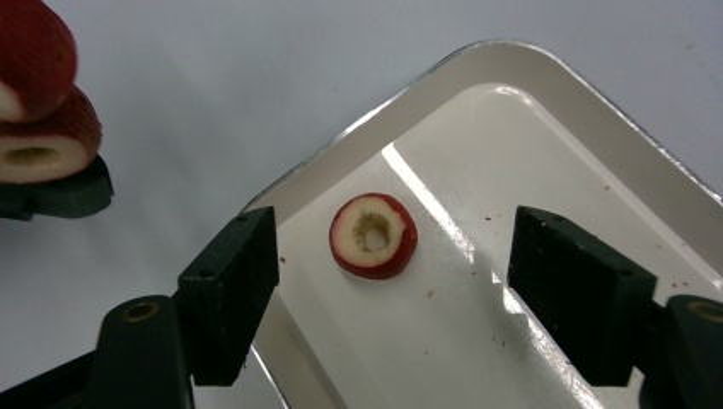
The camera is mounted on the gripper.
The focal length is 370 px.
[INFO] the shallow white tray at pixel x=597, y=145 distance from viewpoint: 13.7 centimetres
[INFO] the spot at pixel x=222, y=328 depth from viewpoint: 6.5 centimetres
[INFO] depth reading for the spot at pixel x=389, y=230: 12.8 centimetres
